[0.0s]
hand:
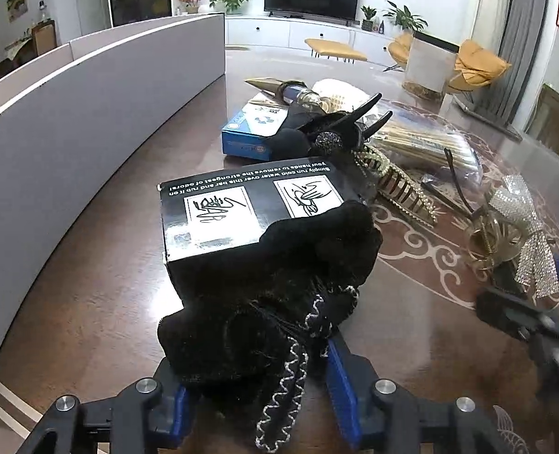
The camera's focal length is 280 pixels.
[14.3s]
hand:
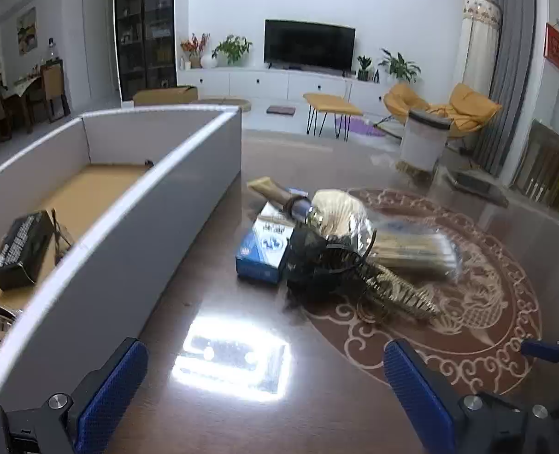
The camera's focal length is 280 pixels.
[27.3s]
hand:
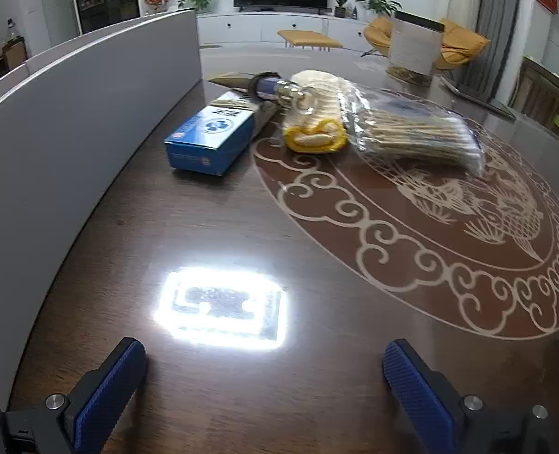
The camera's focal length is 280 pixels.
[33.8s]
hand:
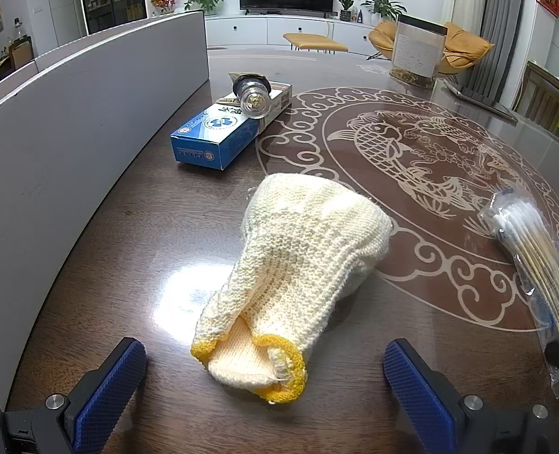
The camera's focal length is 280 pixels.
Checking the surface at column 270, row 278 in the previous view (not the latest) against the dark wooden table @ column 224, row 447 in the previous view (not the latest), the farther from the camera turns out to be the surface at column 270, row 278 in the previous view (not the latest).
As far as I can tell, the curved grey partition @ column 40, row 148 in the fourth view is 0.101 m from the camera.
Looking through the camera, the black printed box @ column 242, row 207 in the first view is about 0.128 m away.
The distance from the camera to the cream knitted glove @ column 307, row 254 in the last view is 0.098 m.
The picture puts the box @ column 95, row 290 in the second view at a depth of 0.141 m.
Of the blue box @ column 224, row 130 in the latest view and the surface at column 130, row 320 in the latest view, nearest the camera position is the surface at column 130, row 320 in the latest view.
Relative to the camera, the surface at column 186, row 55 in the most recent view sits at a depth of 0.252 m.
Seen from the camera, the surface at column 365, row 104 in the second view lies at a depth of 2.763 m.
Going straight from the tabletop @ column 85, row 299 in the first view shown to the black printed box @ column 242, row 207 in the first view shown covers 0.098 m.
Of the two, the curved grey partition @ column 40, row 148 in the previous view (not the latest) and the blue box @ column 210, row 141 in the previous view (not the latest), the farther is the blue box.
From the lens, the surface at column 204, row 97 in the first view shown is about 0.319 m away.
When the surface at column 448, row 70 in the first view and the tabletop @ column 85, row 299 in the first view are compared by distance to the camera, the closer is the tabletop @ column 85, row 299 in the first view.
